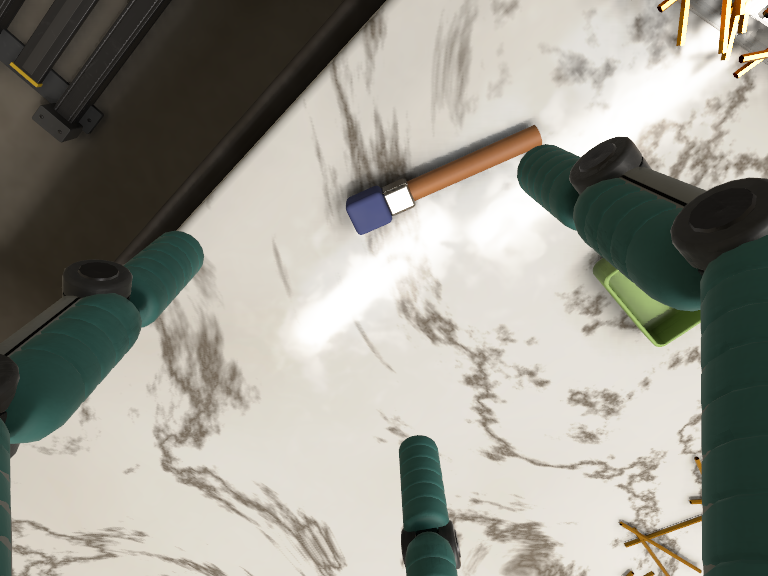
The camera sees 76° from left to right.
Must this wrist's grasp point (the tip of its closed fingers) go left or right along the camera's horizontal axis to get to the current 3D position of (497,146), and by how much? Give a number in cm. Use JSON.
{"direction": "right", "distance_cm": 8.3}

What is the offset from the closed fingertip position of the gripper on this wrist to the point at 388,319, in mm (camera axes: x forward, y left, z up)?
(259, -5, -21)

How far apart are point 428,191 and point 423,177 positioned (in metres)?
0.011

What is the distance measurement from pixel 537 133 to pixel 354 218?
143mm

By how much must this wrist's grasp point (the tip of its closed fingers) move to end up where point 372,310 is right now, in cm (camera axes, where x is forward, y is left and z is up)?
(25.5, 0.9, -1.3)

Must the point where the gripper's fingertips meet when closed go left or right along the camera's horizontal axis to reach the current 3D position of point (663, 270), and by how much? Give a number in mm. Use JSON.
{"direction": "right", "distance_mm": 45}

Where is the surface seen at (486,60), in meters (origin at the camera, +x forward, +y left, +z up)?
(0.336, -0.071, 0.157)

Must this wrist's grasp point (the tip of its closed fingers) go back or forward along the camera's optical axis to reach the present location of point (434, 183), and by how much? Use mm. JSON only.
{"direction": "forward", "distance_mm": 188}

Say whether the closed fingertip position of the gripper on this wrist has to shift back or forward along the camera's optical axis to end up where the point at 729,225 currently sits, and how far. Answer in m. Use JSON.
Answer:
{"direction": "back", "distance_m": 0.099}

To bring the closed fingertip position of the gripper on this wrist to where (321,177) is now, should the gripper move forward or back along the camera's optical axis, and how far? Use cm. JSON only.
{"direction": "forward", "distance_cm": 20.4}

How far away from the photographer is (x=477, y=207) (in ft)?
1.255

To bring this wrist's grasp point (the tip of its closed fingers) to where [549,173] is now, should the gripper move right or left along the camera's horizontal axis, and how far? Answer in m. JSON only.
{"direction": "right", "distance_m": 0.044}

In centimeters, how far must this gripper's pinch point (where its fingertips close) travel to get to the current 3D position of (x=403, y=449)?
6.3

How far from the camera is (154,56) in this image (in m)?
1.016

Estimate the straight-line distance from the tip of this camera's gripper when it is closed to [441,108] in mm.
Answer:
232

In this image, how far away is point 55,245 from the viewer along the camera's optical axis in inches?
47.16

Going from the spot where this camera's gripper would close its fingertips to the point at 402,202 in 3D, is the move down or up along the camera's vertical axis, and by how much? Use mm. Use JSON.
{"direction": "up", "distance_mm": 69}

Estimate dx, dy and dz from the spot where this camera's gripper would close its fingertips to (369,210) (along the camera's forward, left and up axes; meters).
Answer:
(0.188, 0.009, 0.063)

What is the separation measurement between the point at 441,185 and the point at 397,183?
32 mm

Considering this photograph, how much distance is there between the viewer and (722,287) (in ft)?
0.208
